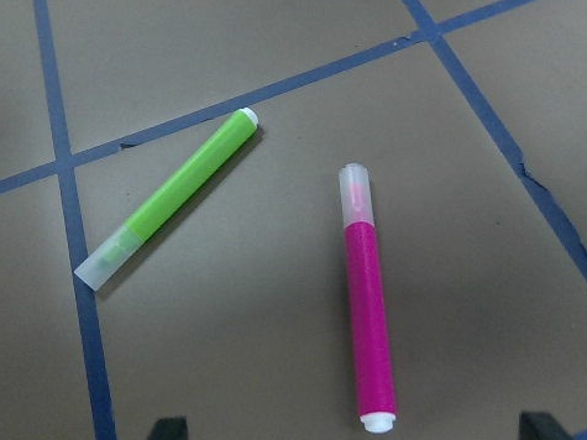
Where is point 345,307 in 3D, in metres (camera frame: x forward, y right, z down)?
(0.281, 0.026, 0.043)

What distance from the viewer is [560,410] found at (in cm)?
24.2

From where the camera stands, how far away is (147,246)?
31.7 centimetres

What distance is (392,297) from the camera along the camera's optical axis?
0.280 metres

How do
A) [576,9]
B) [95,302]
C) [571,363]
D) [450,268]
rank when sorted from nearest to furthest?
[571,363] → [450,268] → [95,302] → [576,9]

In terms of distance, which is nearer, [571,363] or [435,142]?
[571,363]

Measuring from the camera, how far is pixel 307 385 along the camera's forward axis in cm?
26.6

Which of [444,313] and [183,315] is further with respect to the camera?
[183,315]

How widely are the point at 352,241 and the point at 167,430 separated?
0.163m

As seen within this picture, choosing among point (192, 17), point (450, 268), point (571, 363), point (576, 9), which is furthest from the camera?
point (192, 17)

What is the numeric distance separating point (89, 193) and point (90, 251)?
0.040 meters

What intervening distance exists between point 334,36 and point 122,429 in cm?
26.2

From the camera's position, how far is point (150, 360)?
0.285m

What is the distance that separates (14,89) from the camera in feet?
1.304

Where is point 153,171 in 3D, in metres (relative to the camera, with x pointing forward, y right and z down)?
(0.342, -0.082, -0.029)

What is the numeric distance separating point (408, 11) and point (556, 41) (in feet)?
0.304

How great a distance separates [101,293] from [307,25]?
0.699ft

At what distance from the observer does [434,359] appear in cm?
26.2

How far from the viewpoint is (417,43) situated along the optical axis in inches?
14.02

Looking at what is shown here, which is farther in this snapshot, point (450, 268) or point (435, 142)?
point (435, 142)

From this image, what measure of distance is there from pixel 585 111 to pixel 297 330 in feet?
0.647

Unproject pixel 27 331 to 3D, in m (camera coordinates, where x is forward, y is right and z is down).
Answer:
(0.304, -0.139, 0.059)

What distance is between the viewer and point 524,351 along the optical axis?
257 millimetres
